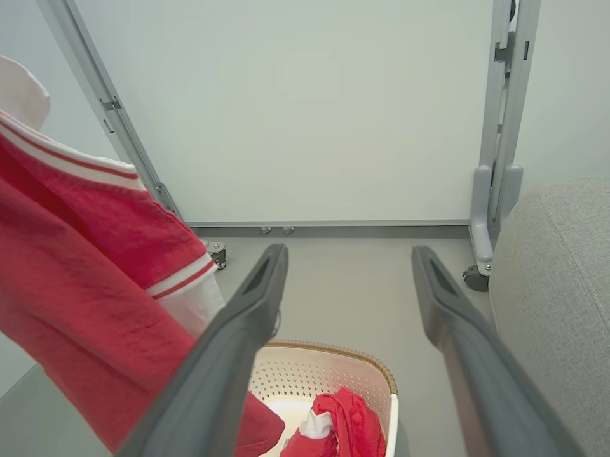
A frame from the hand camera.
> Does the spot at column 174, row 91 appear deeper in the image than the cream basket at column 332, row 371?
yes
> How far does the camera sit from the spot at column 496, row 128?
66.0 centimetres
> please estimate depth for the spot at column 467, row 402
6.2 centimetres
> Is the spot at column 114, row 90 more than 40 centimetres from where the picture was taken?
yes
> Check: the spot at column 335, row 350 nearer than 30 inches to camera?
yes
